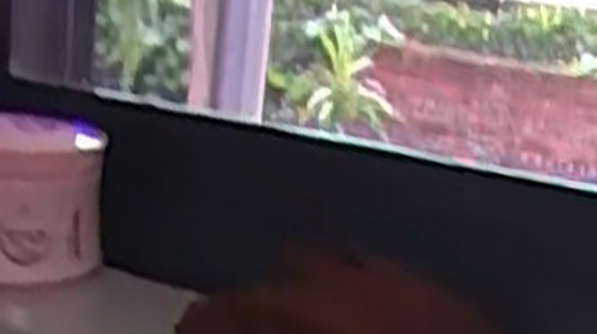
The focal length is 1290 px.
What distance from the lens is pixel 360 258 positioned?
2.227 feet

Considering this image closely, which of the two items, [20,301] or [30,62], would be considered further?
[30,62]

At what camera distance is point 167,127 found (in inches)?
31.70

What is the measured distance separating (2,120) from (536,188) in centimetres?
32.9

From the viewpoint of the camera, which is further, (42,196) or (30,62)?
(30,62)

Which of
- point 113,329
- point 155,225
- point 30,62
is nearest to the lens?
point 113,329

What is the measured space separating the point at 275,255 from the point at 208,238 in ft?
0.222

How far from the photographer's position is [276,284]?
0.693m

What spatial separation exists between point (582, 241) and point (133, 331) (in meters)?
0.245

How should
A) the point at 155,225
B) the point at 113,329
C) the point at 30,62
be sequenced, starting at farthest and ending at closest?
the point at 30,62 → the point at 155,225 → the point at 113,329

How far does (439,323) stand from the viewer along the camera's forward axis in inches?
26.44

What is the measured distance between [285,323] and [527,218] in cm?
13.9

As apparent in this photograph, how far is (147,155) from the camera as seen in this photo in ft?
2.647

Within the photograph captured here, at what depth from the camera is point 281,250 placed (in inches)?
27.58

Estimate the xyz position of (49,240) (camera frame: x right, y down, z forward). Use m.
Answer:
(-0.144, 0.043, 0.758)

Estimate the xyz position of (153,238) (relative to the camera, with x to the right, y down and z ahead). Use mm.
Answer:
(-88, 44, 794)

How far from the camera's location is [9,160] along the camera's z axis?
29.86 inches

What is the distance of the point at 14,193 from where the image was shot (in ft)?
2.459

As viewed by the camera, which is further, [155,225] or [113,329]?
[155,225]

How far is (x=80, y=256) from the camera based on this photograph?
0.771 meters

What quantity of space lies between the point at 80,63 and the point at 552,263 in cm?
39.2

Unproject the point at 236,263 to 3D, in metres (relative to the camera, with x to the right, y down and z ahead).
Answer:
(-0.035, 0.055, 0.737)
